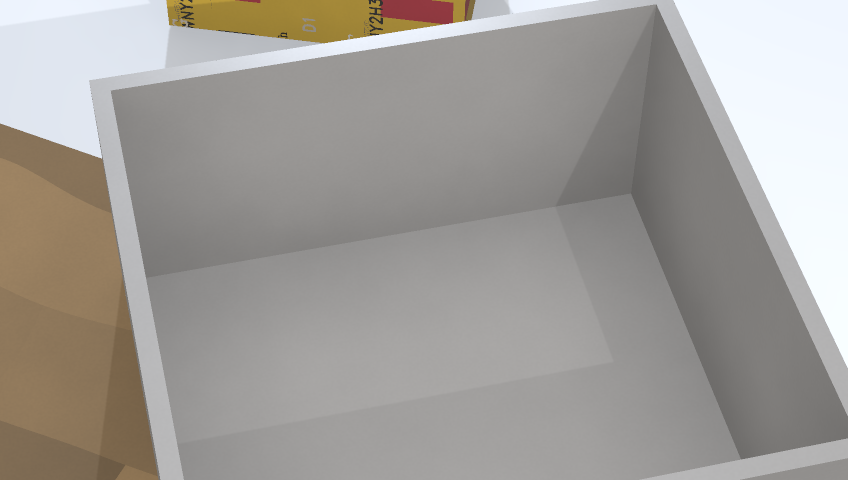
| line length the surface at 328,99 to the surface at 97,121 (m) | 0.059 |
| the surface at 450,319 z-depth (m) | 0.504 |
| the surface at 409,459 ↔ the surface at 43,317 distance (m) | 0.106 |
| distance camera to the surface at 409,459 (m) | 0.475 |
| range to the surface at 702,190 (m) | 0.469 |
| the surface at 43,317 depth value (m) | 0.507 |
